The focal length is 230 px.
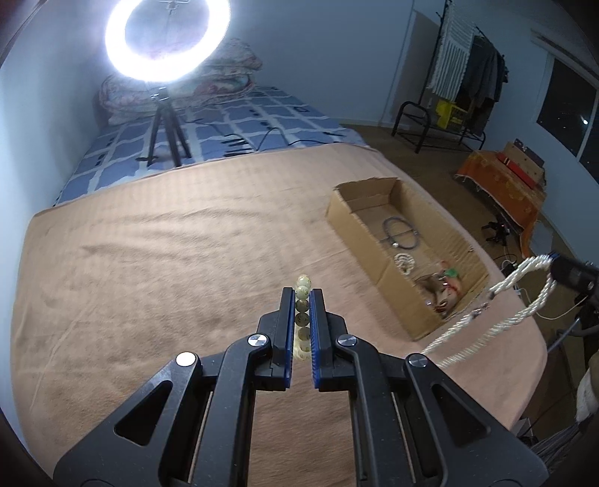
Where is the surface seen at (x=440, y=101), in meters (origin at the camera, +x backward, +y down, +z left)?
(-1.608, -1.277, -1.320)

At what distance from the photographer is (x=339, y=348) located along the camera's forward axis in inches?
2.95

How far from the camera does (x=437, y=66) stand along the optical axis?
121.4cm

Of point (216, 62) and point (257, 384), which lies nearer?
point (257, 384)

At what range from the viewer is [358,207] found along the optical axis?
41.3 cm

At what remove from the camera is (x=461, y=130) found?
1785 millimetres

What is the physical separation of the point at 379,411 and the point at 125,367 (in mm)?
277

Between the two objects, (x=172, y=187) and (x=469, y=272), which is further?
(x=172, y=187)

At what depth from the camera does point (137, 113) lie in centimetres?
70.5

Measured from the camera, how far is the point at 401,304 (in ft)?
0.872

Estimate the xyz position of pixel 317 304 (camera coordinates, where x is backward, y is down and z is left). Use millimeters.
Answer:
(-104, 31, -8)

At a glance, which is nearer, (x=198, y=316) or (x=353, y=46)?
(x=198, y=316)

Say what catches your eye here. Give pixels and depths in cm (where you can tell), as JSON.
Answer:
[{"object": "pearl necklace", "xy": [505, 300]}, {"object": "tan blanket", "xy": [169, 262], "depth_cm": 28.8}]

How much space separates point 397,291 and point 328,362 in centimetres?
22.8

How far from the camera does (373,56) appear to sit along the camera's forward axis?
1.413m

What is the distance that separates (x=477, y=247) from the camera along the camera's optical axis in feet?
1.380

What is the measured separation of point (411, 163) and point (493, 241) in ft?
2.625

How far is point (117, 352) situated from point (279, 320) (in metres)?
0.251
